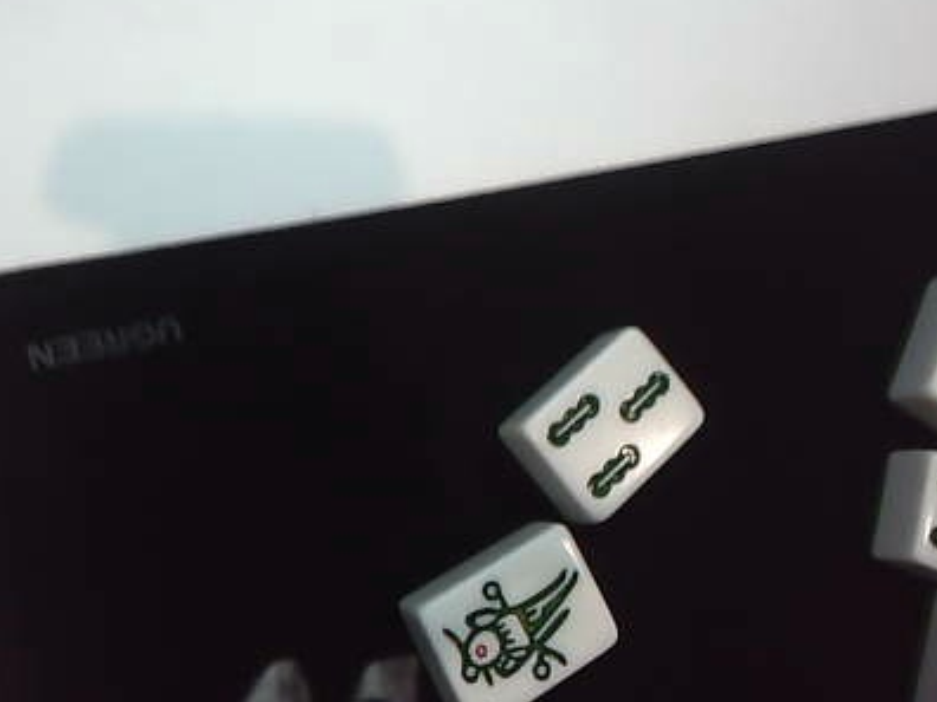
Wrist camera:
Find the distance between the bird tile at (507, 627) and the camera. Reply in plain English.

The bird tile at (507, 627) sits 10.1 inches from the camera.

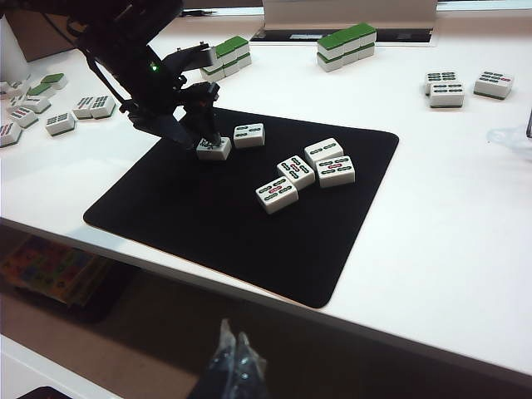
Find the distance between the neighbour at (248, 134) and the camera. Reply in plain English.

The neighbour at (248, 134) sits 21.9 inches from the camera.

